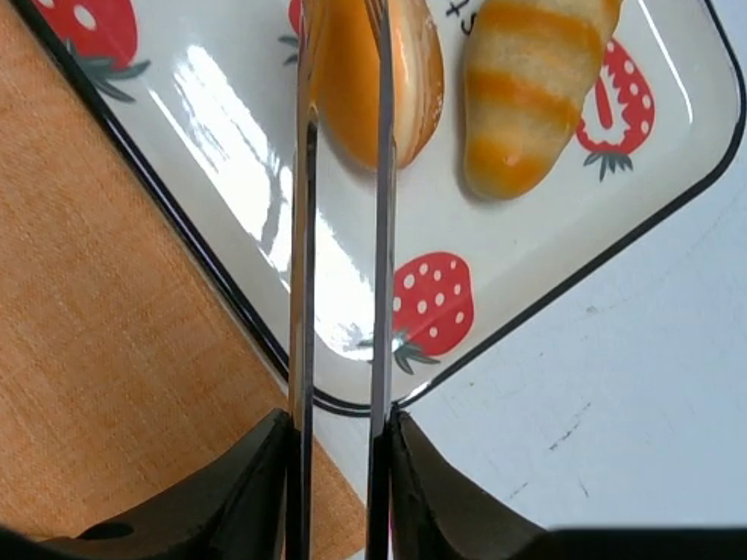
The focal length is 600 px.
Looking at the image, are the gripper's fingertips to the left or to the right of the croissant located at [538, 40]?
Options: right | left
left
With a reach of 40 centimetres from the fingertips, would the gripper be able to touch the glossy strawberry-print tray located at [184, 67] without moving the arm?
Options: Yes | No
Yes
